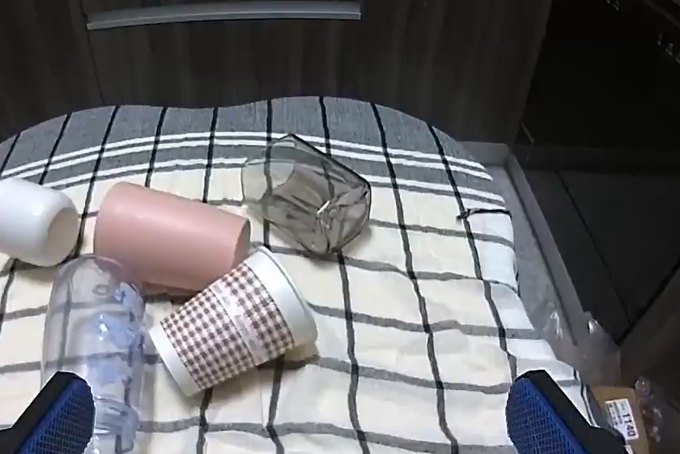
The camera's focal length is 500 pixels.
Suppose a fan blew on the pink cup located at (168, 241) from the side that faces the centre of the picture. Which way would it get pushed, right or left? Left.
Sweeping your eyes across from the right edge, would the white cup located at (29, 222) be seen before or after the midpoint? After.
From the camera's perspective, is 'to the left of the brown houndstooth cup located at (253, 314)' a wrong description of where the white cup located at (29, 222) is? No.
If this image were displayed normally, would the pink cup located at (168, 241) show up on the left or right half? Left.
